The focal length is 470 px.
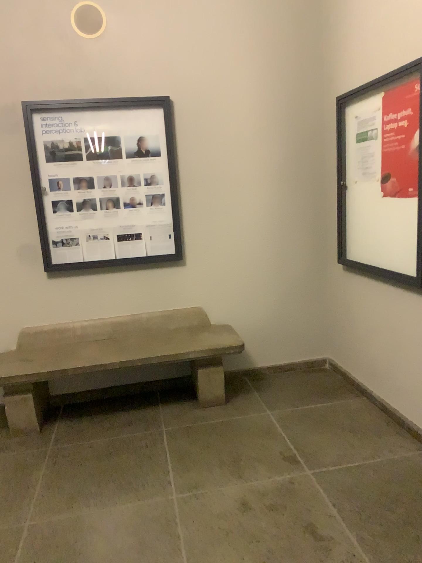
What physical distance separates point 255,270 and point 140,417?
134 cm

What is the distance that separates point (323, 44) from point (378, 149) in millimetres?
1097

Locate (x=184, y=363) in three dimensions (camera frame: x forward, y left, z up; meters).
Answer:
(3.26, 0.18, -0.61)

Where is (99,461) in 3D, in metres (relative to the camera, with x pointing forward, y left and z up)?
(2.59, 0.62, -1.04)

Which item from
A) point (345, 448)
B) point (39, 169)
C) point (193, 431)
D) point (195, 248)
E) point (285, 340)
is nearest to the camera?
point (345, 448)

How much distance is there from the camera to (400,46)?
7.95 ft

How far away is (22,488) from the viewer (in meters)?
2.41

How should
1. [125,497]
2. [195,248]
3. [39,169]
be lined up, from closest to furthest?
[125,497]
[39,169]
[195,248]

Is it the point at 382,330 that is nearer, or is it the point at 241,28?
the point at 382,330

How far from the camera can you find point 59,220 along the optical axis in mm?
3213

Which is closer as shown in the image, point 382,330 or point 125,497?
point 125,497

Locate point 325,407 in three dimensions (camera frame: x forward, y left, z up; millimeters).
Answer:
(3033, -751, -857)

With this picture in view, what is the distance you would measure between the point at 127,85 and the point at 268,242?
1.48 m

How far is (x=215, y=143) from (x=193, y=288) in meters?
1.06

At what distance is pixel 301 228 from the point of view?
3531mm

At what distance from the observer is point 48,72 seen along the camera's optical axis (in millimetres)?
3057

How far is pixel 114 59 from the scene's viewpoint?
3107mm

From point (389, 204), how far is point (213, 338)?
142 cm

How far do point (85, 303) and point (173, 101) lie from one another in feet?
5.09

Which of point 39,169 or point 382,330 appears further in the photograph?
point 39,169

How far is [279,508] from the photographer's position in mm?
2107

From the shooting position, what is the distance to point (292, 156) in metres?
3.43

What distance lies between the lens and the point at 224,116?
3293mm
